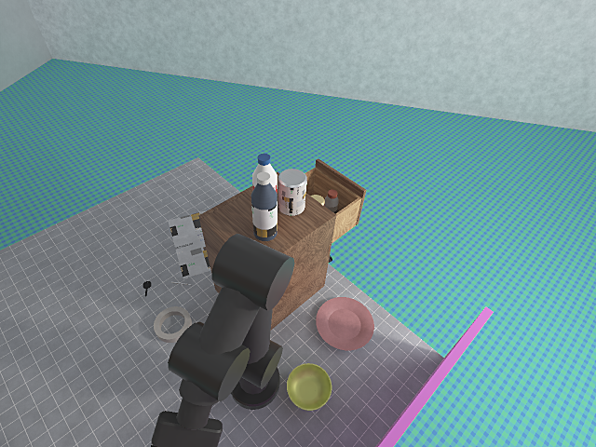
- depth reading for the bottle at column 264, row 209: 85 centimeters.
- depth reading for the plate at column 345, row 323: 117 centimeters.
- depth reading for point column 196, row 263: 131 centimeters.
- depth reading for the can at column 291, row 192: 93 centimeters.
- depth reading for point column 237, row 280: 65 centimeters.
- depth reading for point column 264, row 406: 99 centimeters.
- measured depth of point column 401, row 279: 219 centimeters.
